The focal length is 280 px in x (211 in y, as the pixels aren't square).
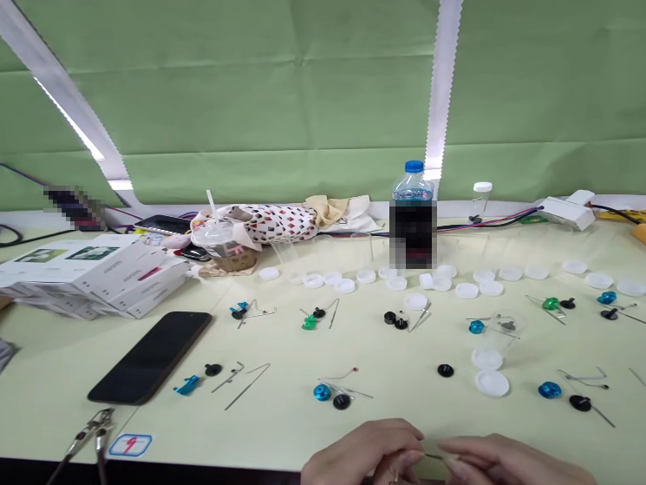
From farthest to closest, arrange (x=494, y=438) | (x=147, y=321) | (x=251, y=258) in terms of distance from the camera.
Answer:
(x=251, y=258) > (x=147, y=321) > (x=494, y=438)

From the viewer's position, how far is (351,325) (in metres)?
0.41

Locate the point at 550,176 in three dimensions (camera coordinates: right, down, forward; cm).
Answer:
(47.6, -18.5, 51.7)

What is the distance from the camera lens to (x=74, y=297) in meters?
0.51

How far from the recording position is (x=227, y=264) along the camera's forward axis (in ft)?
1.85

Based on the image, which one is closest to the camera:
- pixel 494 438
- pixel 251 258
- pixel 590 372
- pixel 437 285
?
pixel 494 438

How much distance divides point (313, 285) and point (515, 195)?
509 mm

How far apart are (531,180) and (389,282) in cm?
42.4

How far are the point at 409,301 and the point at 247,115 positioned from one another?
22.34 inches

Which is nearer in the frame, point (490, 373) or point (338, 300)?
point (490, 373)

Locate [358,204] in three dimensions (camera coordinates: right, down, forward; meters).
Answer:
(0.088, -0.121, 0.659)

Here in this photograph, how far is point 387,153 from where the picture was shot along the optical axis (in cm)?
59.1

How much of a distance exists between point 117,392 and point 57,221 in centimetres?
59.7

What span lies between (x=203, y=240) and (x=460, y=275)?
46.0 centimetres

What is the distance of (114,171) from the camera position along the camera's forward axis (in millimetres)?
843

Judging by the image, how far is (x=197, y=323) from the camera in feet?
1.50

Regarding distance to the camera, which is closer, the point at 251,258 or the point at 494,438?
the point at 494,438

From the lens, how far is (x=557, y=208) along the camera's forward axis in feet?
1.67

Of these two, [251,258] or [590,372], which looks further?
[251,258]

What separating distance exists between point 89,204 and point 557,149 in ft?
3.79

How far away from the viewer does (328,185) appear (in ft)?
2.12

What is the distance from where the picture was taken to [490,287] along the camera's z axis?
16.35 inches

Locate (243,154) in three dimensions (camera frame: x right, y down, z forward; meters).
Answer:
(-0.170, -0.258, 0.666)
